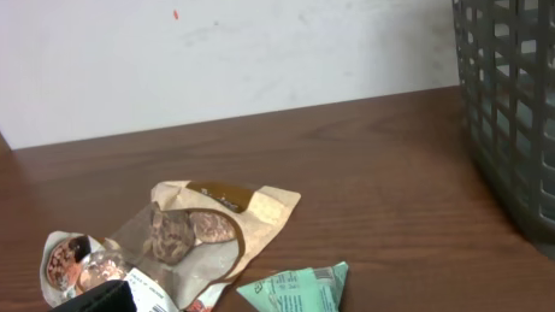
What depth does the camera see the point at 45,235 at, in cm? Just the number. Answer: 46.3
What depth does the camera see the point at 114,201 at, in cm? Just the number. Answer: 49.4
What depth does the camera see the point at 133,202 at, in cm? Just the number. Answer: 48.3
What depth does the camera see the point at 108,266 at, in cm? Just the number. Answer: 31.6
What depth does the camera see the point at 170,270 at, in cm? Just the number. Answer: 35.2
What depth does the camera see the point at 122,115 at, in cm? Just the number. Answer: 66.7
